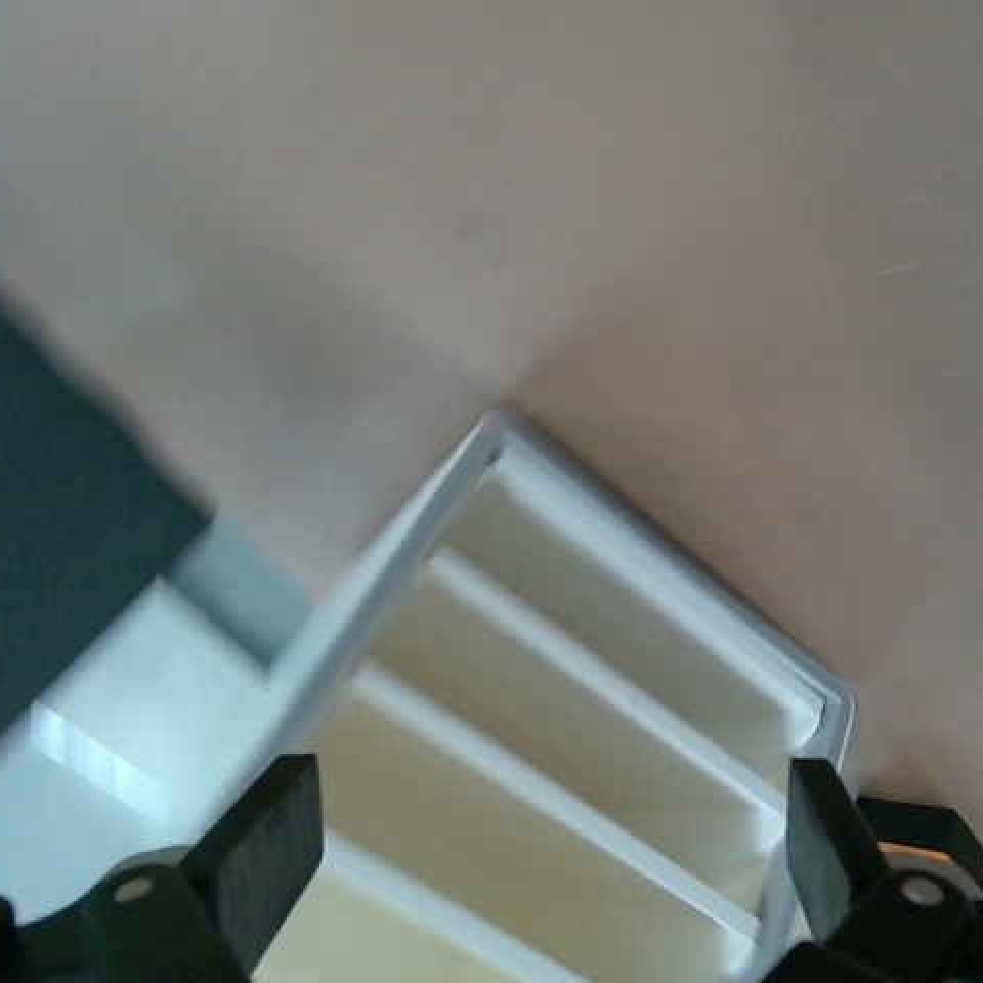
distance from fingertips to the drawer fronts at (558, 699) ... 249 millimeters
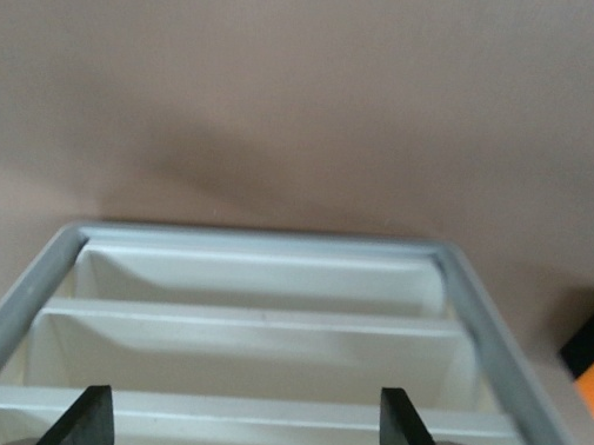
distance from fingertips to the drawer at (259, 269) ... 164 millimeters
